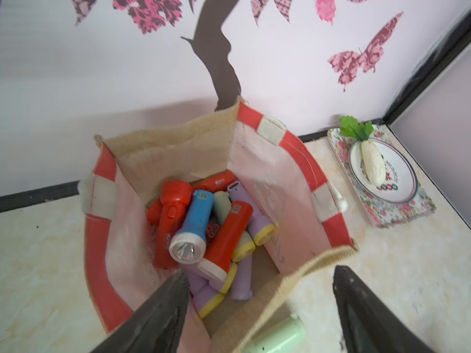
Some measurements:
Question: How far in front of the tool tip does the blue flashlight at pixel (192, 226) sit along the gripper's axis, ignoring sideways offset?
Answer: 15.7 cm.

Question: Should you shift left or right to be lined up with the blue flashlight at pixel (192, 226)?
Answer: Left.

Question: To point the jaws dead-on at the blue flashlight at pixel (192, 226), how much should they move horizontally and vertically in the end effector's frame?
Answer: Left: 9.6 cm / down: 10.9 cm.

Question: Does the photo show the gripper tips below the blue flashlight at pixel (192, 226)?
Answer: Yes.

